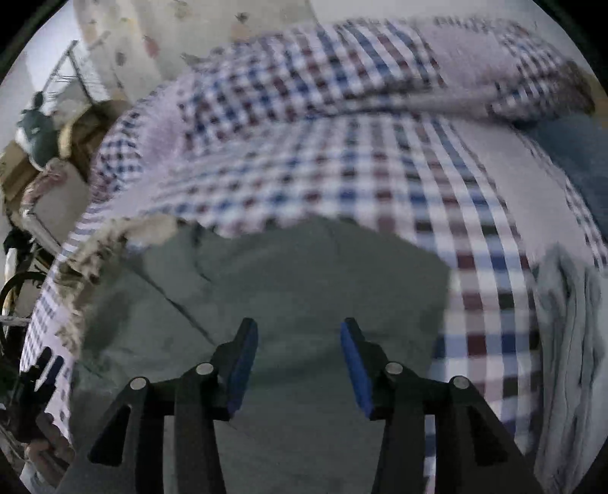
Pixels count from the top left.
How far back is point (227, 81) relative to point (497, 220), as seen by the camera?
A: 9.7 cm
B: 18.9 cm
B
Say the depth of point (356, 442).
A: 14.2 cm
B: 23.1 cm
A
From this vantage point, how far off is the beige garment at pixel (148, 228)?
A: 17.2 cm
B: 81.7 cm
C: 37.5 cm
C
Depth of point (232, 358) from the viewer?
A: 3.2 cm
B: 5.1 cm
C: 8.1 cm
C
